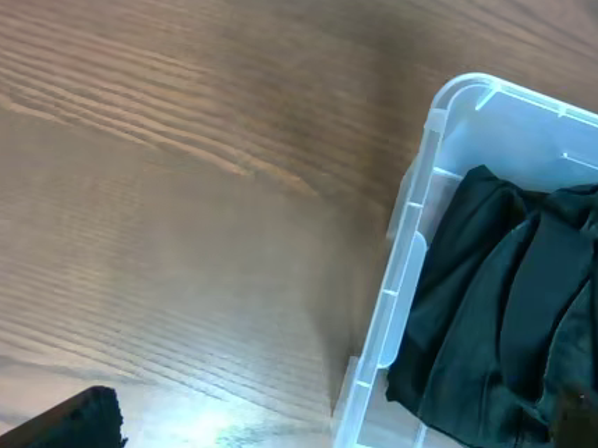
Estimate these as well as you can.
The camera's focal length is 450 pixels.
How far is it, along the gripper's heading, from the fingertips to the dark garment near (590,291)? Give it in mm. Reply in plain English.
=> The axial distance from the jaws to the dark garment near (590,291) is 183 millimeters.
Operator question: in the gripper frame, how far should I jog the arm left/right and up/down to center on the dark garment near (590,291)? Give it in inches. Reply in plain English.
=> The alignment correction needed for the dark garment near (590,291) in the gripper frame is 6.9 inches right and 3.3 inches down.
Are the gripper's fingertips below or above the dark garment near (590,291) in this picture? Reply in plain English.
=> The gripper's fingertips appear below the dark garment near (590,291) in the picture.
